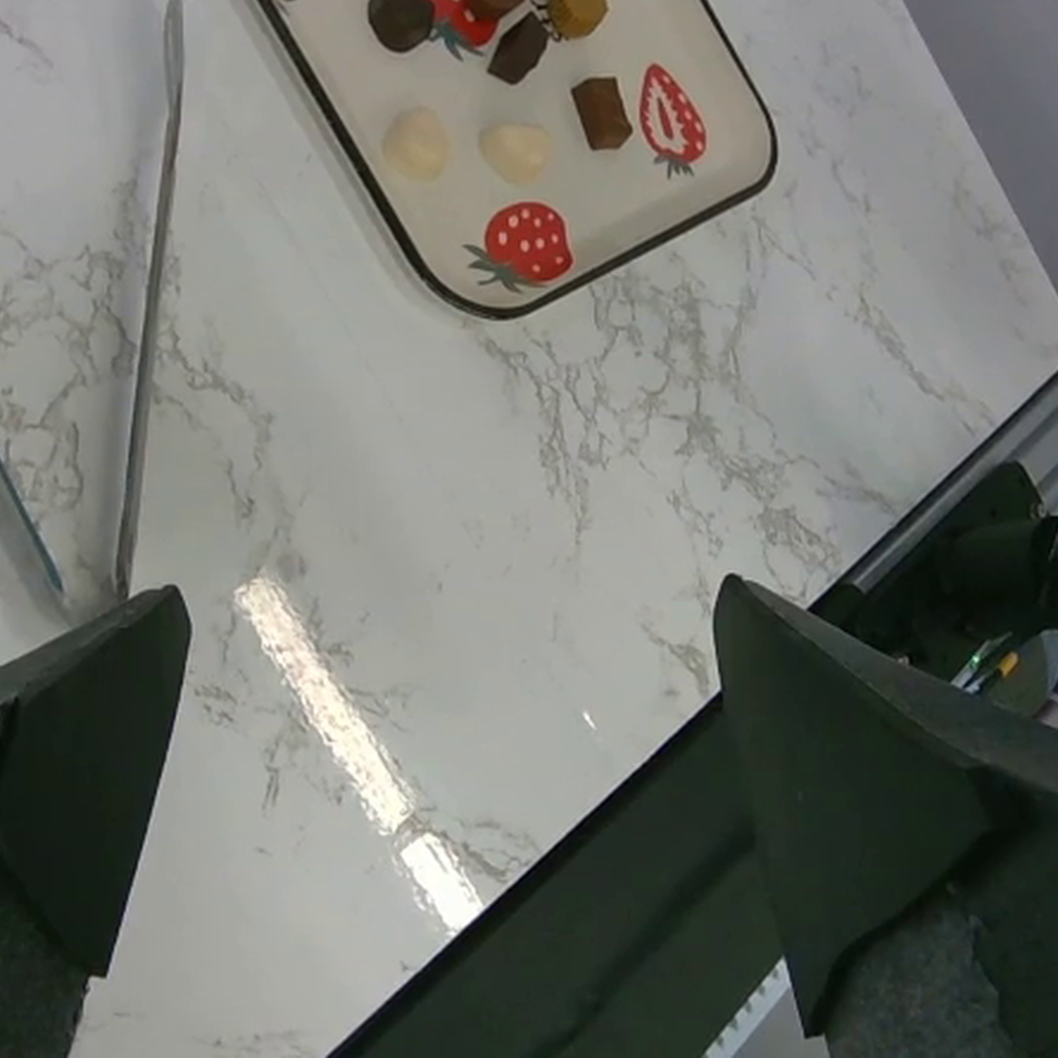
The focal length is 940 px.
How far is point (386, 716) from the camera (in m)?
0.39
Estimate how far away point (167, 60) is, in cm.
40.3
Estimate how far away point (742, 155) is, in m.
0.55
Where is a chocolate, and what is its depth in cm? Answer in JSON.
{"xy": [597, 96], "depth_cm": 48.6}
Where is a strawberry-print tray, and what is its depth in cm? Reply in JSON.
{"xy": [498, 248], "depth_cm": 45.6}
